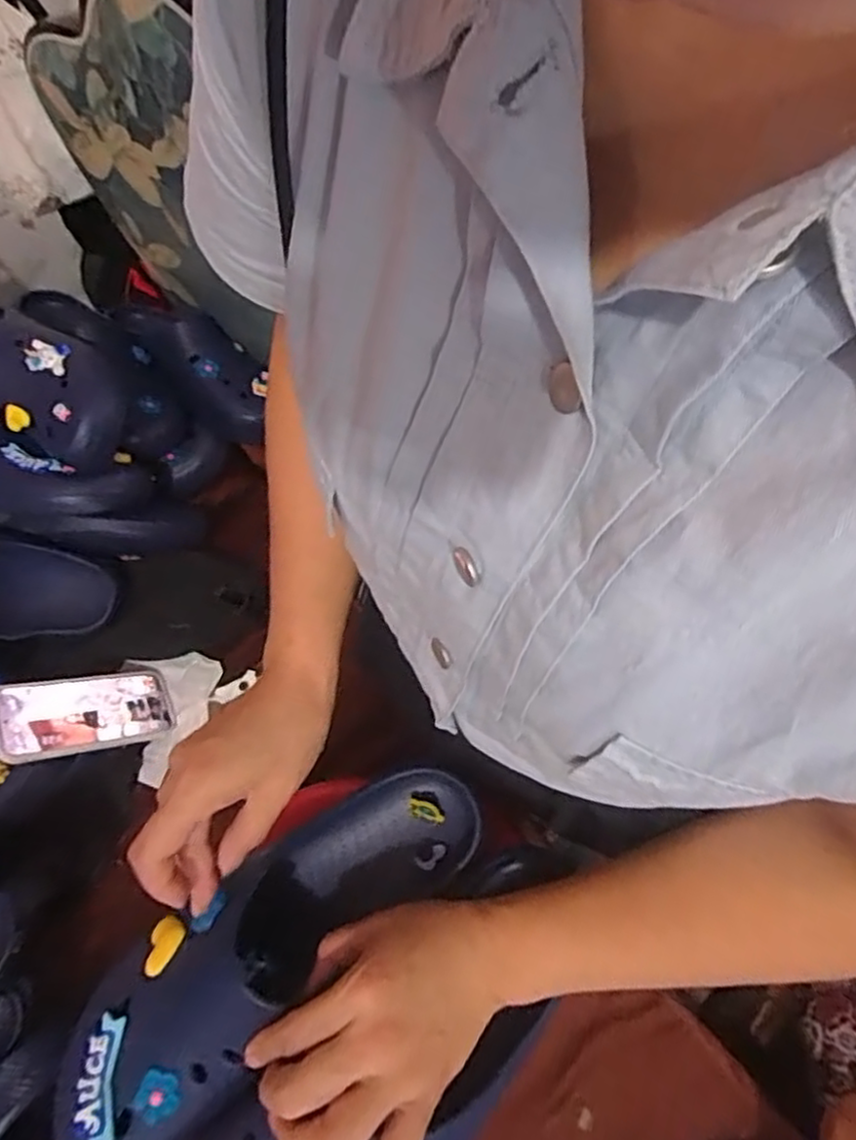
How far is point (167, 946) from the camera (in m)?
0.404
